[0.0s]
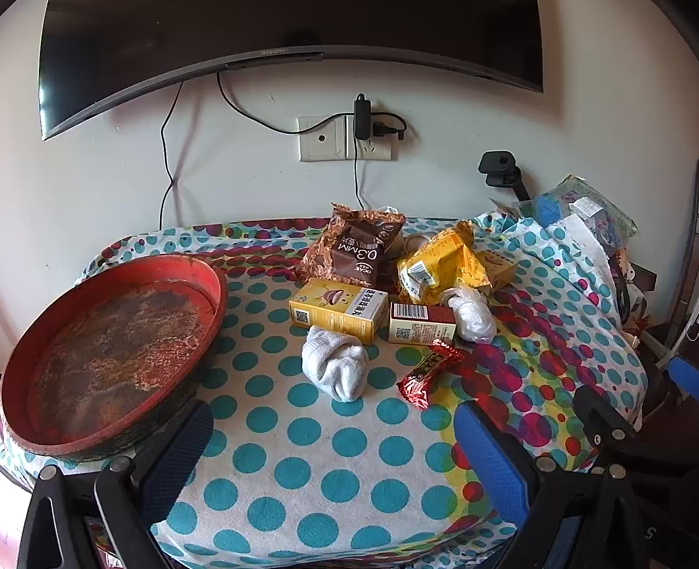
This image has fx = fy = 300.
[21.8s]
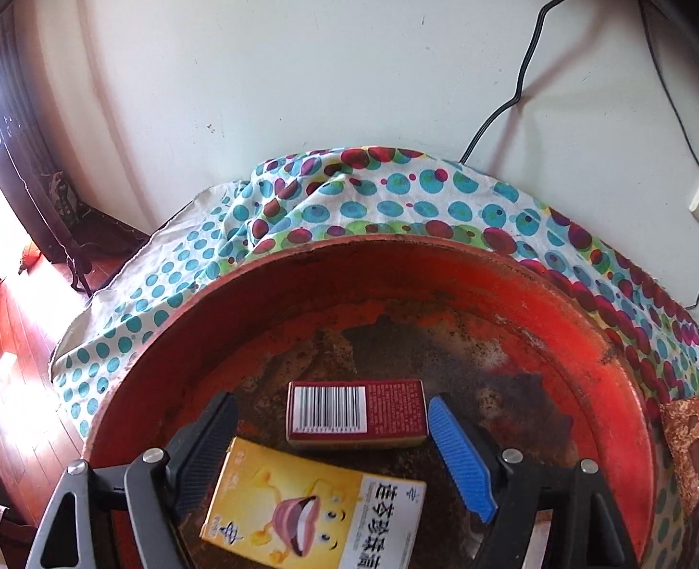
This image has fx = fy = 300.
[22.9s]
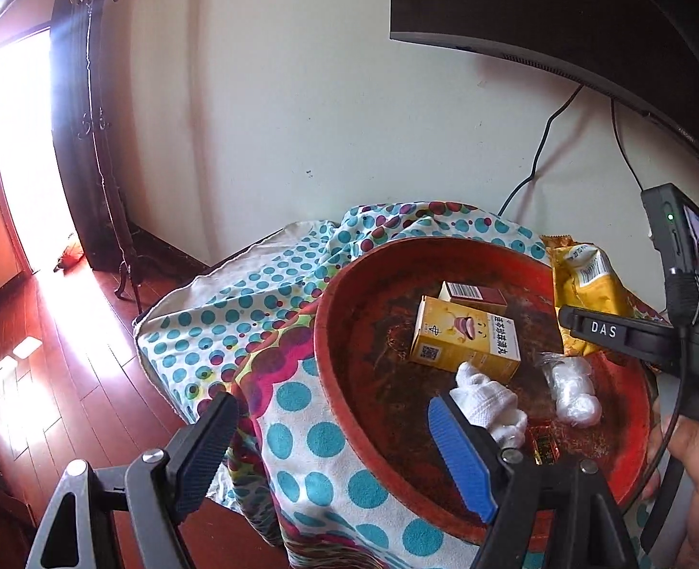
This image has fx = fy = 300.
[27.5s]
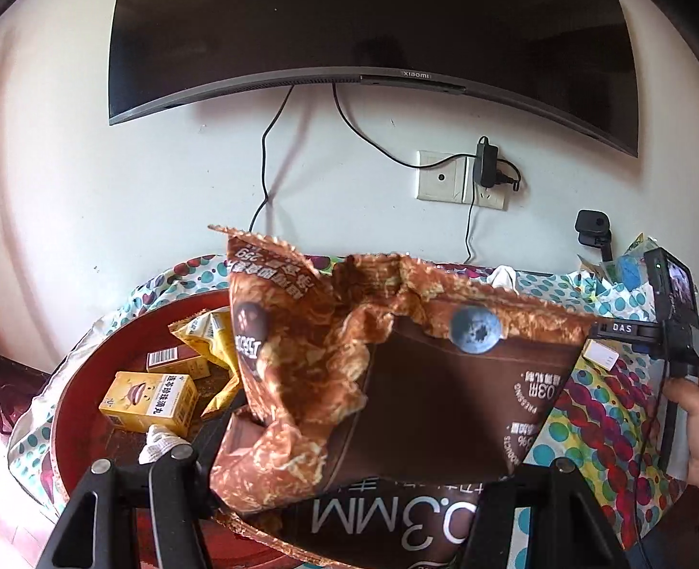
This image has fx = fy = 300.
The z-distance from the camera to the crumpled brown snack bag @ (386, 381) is 58mm.
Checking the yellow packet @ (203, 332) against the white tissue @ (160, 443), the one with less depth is the white tissue.
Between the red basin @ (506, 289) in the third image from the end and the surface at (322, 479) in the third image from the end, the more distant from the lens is the red basin @ (506, 289) in the third image from the end.
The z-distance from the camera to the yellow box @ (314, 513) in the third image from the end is 89mm.
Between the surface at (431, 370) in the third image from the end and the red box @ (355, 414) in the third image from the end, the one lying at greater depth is the surface at (431, 370) in the third image from the end.
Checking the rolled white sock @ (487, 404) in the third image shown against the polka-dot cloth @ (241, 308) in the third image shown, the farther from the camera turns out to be the polka-dot cloth.
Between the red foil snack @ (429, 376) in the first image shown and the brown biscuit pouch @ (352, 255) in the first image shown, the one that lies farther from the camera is the brown biscuit pouch.
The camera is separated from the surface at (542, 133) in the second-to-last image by 373mm.
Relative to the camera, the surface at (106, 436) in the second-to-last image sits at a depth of 615mm.
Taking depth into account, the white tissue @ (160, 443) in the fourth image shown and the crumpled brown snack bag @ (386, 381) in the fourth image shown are 194mm apart.
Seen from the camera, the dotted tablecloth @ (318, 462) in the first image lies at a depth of 173mm.
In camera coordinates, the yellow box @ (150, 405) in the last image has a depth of 190mm.
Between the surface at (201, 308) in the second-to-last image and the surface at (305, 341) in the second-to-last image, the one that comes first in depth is the surface at (305, 341) in the second-to-last image.
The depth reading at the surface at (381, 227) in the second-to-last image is 491mm.
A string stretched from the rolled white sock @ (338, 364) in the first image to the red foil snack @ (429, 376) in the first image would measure 72mm.
